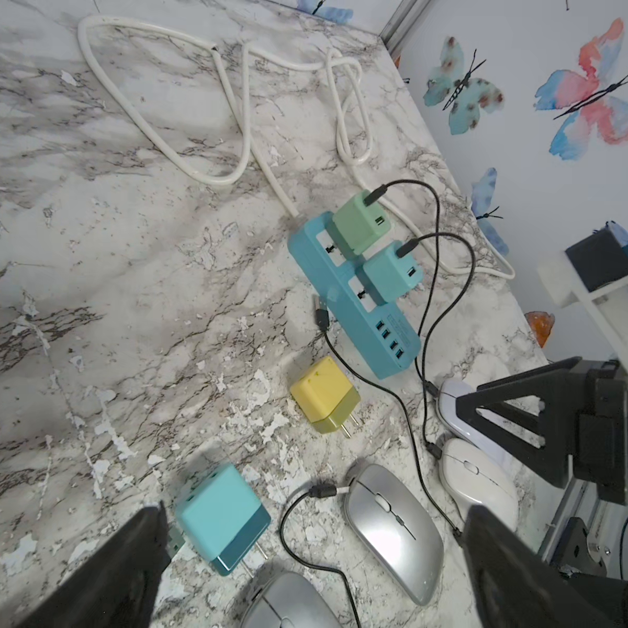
Which of the gripper's sides, left or right, faces the blue power strip @ x=399, y=359 from the wrist camera's view?
right

Would at least one of these be false in the camera view: 'the green charger @ x=355, y=222 is left of the gripper', 'the gripper is right of the green charger @ x=355, y=222'?
yes

